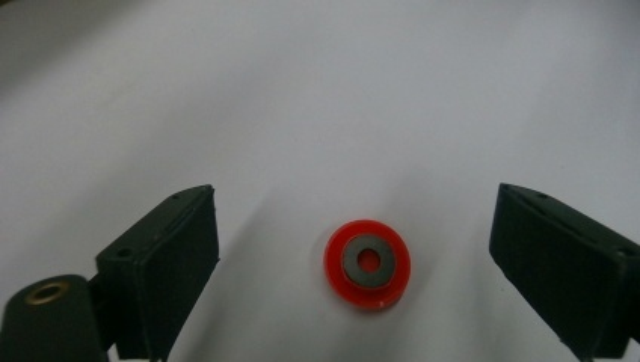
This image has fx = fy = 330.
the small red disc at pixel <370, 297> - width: 1.1 inches
